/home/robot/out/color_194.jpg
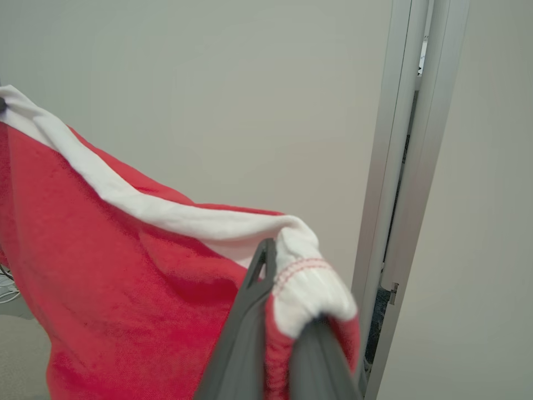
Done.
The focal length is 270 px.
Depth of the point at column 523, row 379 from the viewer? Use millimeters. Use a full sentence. Looking through the camera, the point at column 523, row 379 is about 281 mm away.
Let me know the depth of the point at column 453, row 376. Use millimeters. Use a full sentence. The depth of the point at column 453, row 376 is 325 mm.
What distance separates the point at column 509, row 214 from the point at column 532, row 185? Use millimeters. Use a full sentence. The straight-line distance between the point at column 509, row 214 and the point at column 532, row 185 is 35 mm.
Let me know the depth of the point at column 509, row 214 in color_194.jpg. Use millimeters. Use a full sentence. Seen from the camera, the point at column 509, row 214 in color_194.jpg lies at a depth of 283 mm.
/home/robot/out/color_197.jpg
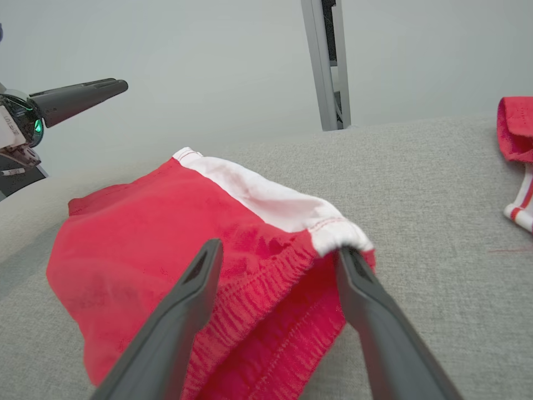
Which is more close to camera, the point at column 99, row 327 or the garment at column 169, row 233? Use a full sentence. Of the garment at column 169, row 233 and the point at column 99, row 327, the one nearer the lens is the point at column 99, row 327.
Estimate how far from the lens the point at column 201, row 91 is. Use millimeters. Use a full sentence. In camera coordinates, the point at column 201, row 91 has a depth of 659 mm.
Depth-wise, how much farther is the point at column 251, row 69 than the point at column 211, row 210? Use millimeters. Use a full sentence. Seen from the camera, the point at column 251, row 69 lies further off than the point at column 211, row 210 by about 376 mm.
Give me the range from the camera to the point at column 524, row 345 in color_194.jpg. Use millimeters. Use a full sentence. From the look of it, the point at column 524, row 345 in color_194.jpg is 278 mm from the camera.
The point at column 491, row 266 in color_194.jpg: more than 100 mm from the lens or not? yes
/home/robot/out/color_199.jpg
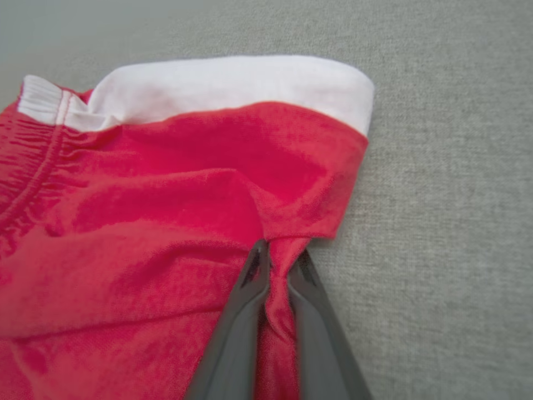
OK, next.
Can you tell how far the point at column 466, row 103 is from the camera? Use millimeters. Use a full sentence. From where the picture was taken, the point at column 466, row 103 is about 113 mm away.
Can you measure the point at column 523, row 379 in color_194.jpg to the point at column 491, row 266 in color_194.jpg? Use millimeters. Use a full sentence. A straight line from the point at column 523, row 379 in color_194.jpg to the point at column 491, row 266 in color_194.jpg would be 143 mm long.
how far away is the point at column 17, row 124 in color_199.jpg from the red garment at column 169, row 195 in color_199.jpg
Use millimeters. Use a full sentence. The Euclidean distance from the red garment at column 169, row 195 in color_199.jpg to the point at column 17, row 124 in color_199.jpg measures 74 mm.
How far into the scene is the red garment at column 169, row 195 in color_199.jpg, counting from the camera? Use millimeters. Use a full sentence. Seen from the camera, the red garment at column 169, row 195 in color_199.jpg lies at a depth of 112 mm.
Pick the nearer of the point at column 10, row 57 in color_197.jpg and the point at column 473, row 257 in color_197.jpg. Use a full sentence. Comparing the point at column 10, row 57 in color_197.jpg with the point at column 473, row 257 in color_197.jpg, the nearer to the camera is the point at column 473, row 257 in color_197.jpg.
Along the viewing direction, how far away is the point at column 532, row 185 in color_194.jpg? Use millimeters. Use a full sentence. The point at column 532, row 185 in color_194.jpg sits 268 mm from the camera.
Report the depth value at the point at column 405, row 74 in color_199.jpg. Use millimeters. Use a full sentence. The camera depth at the point at column 405, row 74 in color_199.jpg is 131 mm.
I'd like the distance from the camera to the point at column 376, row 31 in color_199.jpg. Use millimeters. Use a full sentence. Looking through the camera, the point at column 376, row 31 in color_199.jpg is about 157 mm away.
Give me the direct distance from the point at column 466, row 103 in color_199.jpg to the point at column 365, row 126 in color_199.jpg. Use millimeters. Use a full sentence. The estimated distance from the point at column 365, row 126 in color_199.jpg to the point at column 466, row 103 in color_199.jpg is 50 mm.
